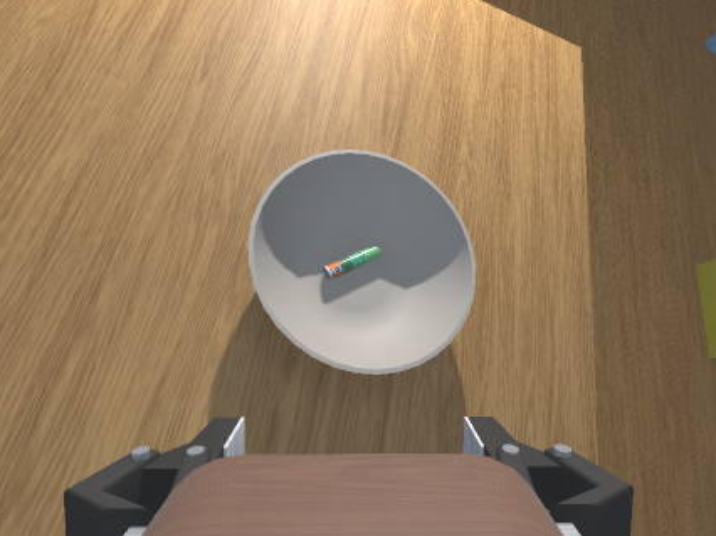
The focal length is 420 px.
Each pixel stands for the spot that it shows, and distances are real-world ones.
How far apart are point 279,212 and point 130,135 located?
0.12 metres

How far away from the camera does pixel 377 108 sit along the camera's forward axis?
1.213 ft

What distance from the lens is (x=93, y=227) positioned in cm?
27.1

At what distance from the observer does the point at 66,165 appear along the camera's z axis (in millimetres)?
278

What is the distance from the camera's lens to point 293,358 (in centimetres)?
28.1

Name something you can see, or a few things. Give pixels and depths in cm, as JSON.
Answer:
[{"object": "bowl", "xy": [379, 294], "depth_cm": 30.9}, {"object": "battery", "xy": [352, 262], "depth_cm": 30.0}]

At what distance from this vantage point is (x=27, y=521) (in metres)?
0.22

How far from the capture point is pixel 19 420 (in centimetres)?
23.0

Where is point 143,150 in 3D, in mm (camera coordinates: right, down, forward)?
(-150, -83, 296)

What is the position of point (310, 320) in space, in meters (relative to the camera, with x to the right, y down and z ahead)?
(-0.032, 0.034, 0.281)

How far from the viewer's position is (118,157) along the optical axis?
29.0 centimetres

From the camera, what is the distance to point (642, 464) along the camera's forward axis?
1383mm
